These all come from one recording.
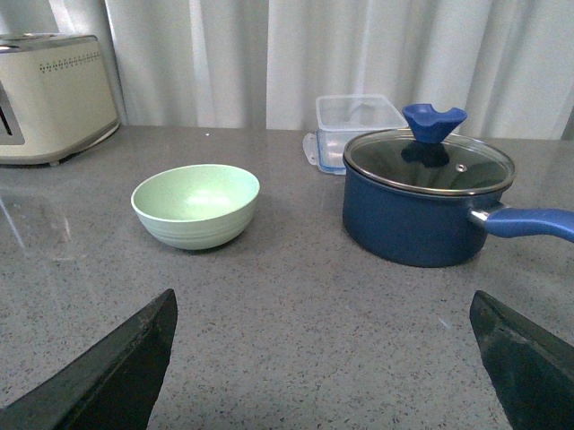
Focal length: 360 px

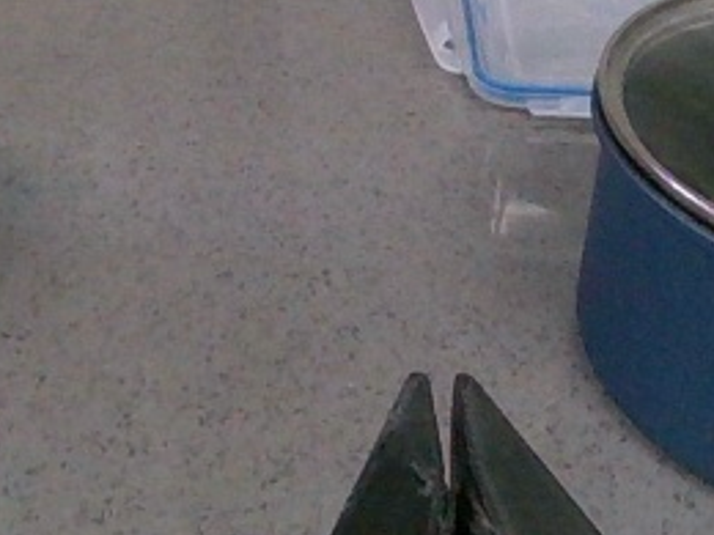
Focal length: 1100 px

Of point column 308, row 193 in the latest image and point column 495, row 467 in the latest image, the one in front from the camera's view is point column 495, row 467 in the latest image.
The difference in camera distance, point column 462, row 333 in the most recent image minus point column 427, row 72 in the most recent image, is -5.5 in.
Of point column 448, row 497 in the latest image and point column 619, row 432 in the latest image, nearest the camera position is point column 448, row 497 in the latest image.
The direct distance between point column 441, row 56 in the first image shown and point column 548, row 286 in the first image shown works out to 18.7 in.
